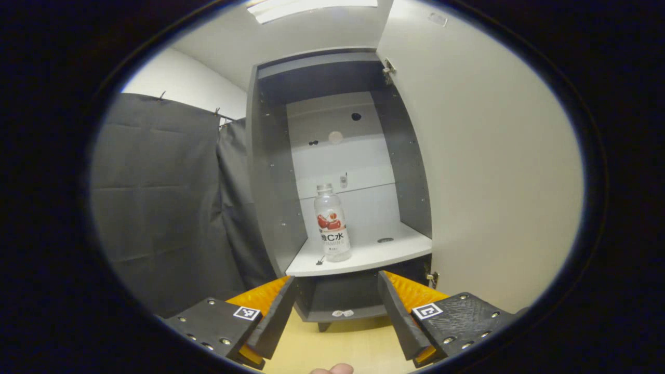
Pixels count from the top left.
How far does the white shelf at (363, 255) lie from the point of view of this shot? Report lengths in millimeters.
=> about 388 mm
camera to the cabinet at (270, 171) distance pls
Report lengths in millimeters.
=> about 404 mm
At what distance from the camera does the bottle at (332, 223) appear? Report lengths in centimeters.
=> about 36.7 cm
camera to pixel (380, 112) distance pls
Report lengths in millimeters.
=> about 566 mm
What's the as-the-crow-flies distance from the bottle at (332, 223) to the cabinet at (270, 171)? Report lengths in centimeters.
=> about 21.6 cm
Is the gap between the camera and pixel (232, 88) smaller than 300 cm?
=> yes
